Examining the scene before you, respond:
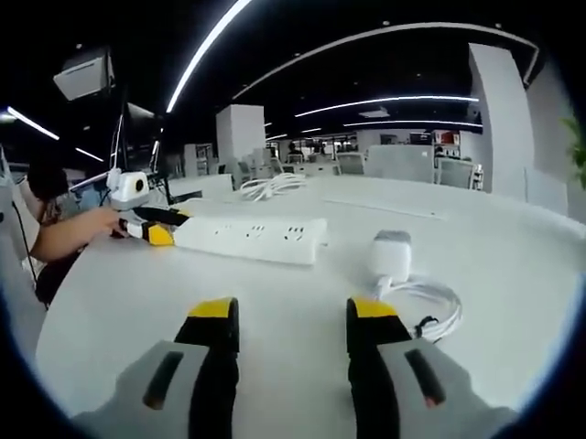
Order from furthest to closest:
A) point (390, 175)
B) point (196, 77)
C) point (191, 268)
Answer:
point (196, 77)
point (390, 175)
point (191, 268)

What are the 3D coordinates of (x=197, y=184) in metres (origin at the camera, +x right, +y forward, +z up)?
(-1.093, 2.017, 0.398)

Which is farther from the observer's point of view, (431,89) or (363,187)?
(431,89)

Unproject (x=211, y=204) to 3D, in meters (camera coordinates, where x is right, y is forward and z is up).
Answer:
(-0.242, 0.541, 0.043)

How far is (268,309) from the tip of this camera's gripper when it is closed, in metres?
0.031

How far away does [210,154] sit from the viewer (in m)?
5.223

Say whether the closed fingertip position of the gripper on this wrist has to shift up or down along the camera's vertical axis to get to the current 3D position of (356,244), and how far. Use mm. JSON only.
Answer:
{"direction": "up", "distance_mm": 24}

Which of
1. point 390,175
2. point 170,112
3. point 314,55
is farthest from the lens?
point 170,112

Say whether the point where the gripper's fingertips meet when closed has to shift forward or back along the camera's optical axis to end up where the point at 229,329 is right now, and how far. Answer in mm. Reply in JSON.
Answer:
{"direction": "back", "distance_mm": 53}

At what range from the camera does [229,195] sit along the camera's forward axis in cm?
67.0

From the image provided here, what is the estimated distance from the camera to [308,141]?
4941mm

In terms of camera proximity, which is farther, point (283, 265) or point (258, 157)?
point (258, 157)

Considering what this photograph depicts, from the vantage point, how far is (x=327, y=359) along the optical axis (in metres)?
0.086

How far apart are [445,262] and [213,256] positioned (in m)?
0.267

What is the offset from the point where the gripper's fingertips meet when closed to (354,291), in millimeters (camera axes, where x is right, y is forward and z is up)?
(39, 15, -3)

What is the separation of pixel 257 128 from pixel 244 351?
4615 millimetres

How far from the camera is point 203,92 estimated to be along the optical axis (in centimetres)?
342.8

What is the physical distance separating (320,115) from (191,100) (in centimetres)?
337.8

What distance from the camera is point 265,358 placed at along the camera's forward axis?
0.090 metres

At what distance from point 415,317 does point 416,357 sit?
0.225 feet

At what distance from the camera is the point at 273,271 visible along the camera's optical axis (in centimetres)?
18.4

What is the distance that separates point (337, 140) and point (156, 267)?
5161 millimetres

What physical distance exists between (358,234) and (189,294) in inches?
8.58

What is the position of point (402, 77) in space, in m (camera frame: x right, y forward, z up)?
(2.153, 2.566, 2.777)

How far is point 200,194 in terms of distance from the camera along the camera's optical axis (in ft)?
6.634

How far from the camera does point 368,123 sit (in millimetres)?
4231

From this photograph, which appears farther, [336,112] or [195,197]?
[336,112]
